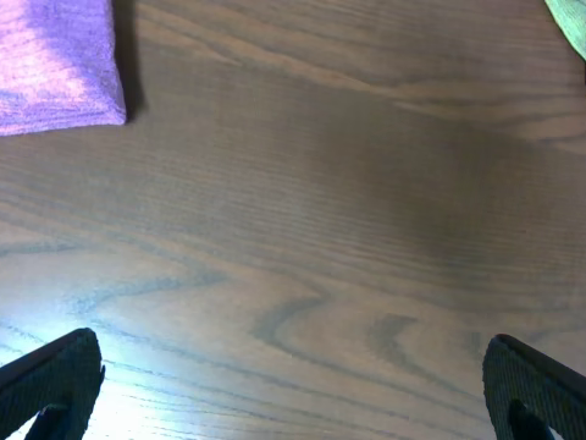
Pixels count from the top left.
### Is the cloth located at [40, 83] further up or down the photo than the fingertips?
The cloth located at [40, 83] is further up in the photo.

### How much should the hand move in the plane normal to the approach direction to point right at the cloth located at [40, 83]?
The gripper should go 18.7 centimetres to the left and 4.0 centimetres up.

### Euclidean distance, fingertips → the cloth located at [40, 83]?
Around 30.5 centimetres, I'd say.

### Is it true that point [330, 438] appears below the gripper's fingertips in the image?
Yes.

